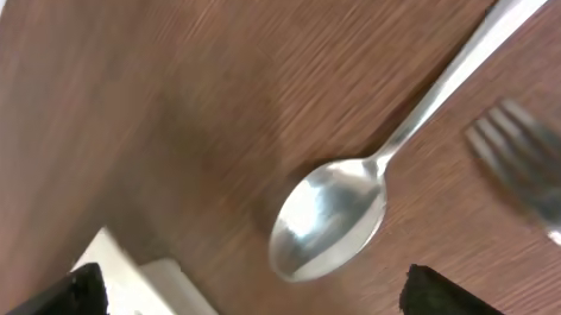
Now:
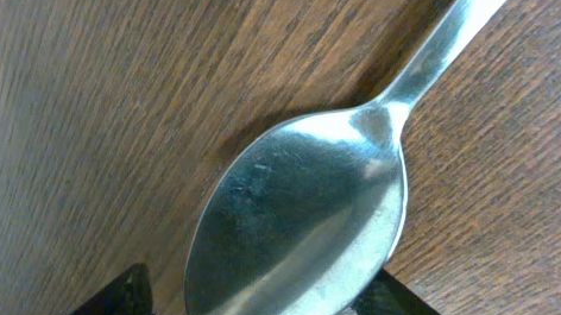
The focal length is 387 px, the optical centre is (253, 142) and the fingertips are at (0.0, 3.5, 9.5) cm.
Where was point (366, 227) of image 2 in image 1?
[362, 218]
